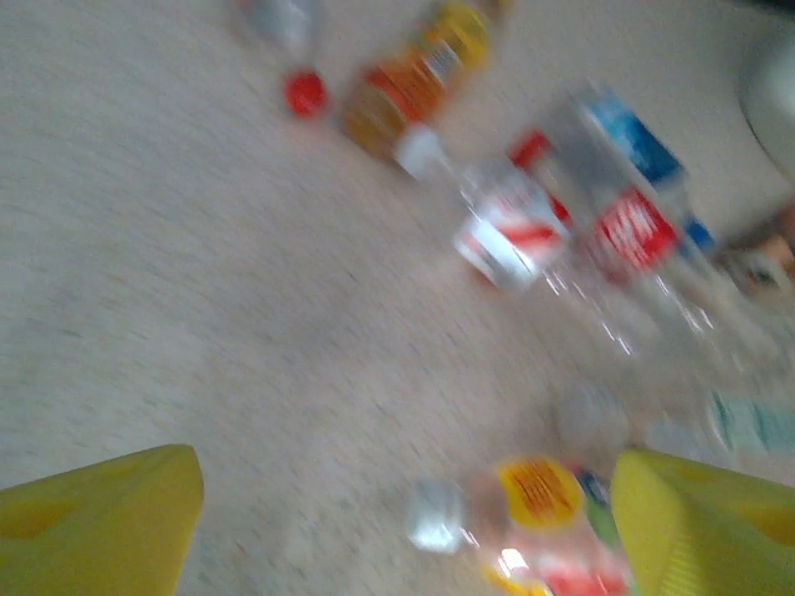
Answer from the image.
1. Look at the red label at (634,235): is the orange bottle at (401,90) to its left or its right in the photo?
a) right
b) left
b)
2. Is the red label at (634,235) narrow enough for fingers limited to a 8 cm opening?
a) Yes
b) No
a)
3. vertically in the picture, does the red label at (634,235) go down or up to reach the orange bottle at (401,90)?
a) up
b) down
a)
